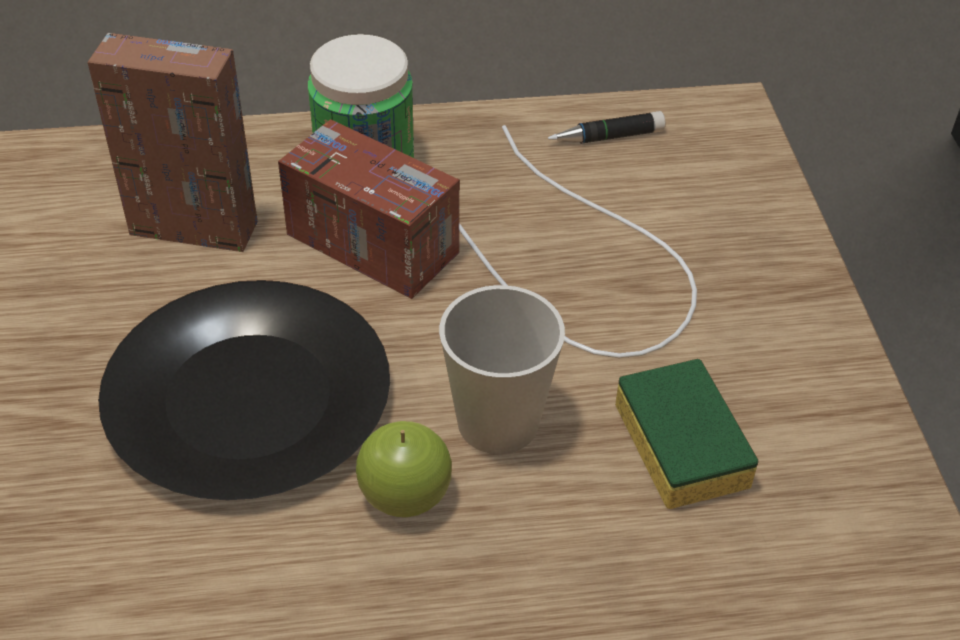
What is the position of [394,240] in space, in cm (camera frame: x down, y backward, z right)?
(-5.7, -93.5, -6.2)

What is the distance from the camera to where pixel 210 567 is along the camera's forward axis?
2.646 feet

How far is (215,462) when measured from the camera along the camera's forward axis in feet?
2.801

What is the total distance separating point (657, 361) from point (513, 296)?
5.49 inches

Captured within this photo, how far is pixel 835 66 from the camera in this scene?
2.660 meters

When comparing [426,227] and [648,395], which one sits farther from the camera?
[426,227]

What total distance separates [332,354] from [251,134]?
0.888ft

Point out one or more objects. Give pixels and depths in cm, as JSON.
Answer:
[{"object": "plate", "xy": [244, 390], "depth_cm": 90.0}]

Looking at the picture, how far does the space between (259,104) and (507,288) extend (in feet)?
5.890

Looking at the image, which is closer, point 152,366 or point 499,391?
point 499,391

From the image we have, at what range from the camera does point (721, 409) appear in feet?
2.828

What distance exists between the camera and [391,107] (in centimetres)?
99.4

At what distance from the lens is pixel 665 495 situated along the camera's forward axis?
0.837 metres

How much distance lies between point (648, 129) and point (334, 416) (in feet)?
1.300

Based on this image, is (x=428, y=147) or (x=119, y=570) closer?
(x=119, y=570)

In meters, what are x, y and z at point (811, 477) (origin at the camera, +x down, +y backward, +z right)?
(0.104, -0.862, 0.220)

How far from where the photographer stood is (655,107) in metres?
1.135

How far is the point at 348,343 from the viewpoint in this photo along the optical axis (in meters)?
0.921
